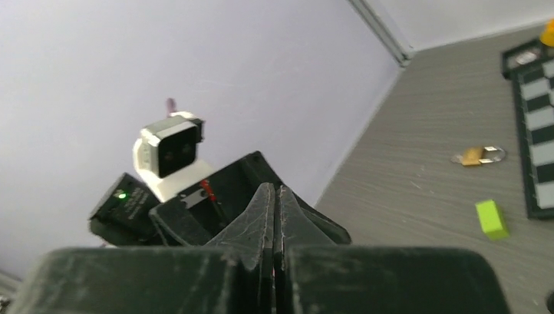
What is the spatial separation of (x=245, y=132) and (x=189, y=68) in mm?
199

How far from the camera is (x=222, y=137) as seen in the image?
0.801 meters

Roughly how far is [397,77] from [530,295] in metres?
0.660

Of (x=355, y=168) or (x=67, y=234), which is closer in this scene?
(x=67, y=234)

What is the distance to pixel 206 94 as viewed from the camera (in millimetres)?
775

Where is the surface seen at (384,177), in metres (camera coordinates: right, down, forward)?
(0.233, 0.045, 0.717)

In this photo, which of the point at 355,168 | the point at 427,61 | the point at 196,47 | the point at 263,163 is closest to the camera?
the point at 263,163

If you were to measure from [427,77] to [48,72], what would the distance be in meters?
0.836

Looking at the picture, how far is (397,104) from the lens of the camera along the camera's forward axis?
0.848 metres

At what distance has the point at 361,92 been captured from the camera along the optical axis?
0.969 meters

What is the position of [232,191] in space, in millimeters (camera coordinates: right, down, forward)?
(-39, 30, 292)

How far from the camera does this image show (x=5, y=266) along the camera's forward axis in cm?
63.7

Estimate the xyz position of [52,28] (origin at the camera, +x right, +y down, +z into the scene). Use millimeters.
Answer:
(-428, -245, 634)

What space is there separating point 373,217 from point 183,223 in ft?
1.668

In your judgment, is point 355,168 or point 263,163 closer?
point 263,163

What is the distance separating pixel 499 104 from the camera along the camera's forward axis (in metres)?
0.604

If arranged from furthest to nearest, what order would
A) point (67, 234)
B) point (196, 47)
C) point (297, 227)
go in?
point (196, 47) > point (67, 234) > point (297, 227)

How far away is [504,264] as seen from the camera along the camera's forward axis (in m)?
0.437

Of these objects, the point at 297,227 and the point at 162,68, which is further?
the point at 162,68

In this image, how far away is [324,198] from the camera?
0.832m

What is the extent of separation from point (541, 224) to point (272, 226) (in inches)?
19.37

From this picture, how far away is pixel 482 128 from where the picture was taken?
600mm

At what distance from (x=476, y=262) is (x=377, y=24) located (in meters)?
1.028
